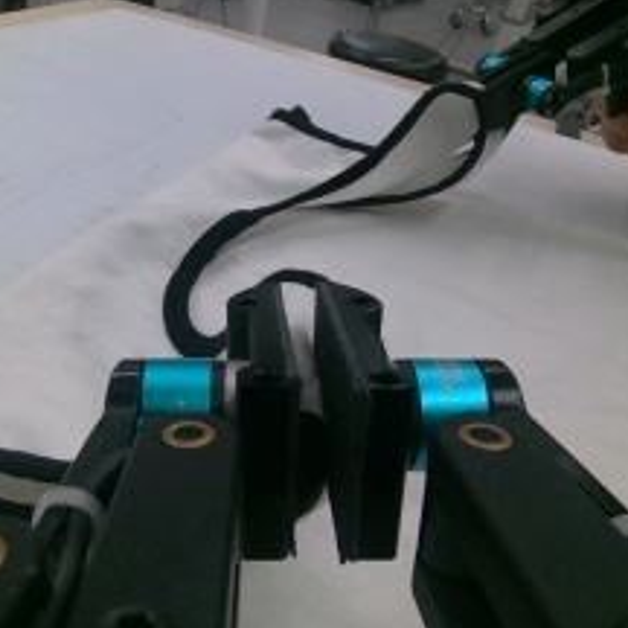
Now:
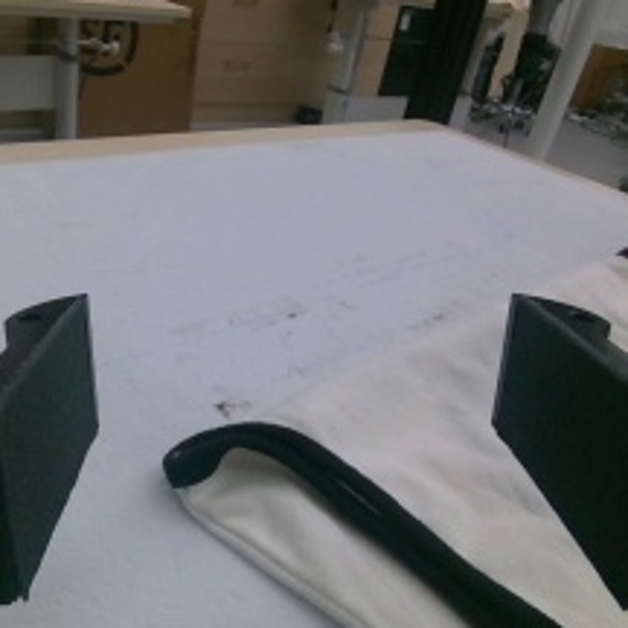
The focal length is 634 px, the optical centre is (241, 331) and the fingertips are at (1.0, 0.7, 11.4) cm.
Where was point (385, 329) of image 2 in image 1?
[20, 262]
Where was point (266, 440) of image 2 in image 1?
out of view
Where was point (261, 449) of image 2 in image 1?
out of view
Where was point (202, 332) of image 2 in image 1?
out of view
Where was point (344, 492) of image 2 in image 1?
out of view
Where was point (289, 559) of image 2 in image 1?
out of view
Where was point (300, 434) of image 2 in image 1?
out of view
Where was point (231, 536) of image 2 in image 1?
out of view
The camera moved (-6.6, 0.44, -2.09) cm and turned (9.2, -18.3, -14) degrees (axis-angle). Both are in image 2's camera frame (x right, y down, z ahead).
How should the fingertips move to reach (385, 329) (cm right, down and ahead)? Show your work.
Match in image 1: (20, 262)
Lens distortion: small
Corrected for the turn = (20, 262) rotated by (-9.2, 18.3, 14) degrees = (240, 341)
Shift in x = 240 − 385 = -145 px
Pixels from centre = 240 − 241 = -1 px
Depth = (focal length × move right − pixels from centre × move ahead) / shift = (634 × (-6.6) − (-1) × (-2.09)) / (-145) = (-4184.4 − 2.09) / (-145) = -4186.49 / (-145) = 28.9 cm
Right of the camera = (x − centre x) × depth / focal length = (385 − 241) × 28.9 / 634 = 6.6 cm
Down from the camera = (y − centre y) × depth / focal length = (329 − 331) × 28.9 / 634 = -0.1 cm
Offset = (right, down, depth) − fingertips = (6.6, -0.1, 28.9) − (1.0, 0.7, 11.4) = (5.6, -0.8, 17.5) cm
Between the fingers? no
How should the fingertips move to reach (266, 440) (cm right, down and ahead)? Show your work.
Match in image 1: out of view, so can't triangulate
Estimated depth ≈ 18.9 cm
Right of the camera = (x − centre x) × depth / focal length = (266 − 241) × 18.9 / 634 = 0.7 cm
Down from the camera = (y − centre y) × depth / focal length = (440 − 331) × 18.9 / 634 = 3.2 cm
Offset = (right, down, depth) − fingertips = (0.7, 3.2, 18.9) − (1.0, 0.7, 11.4) = (-0.3, 2.5, 7.5) cm
Between the fingers? no
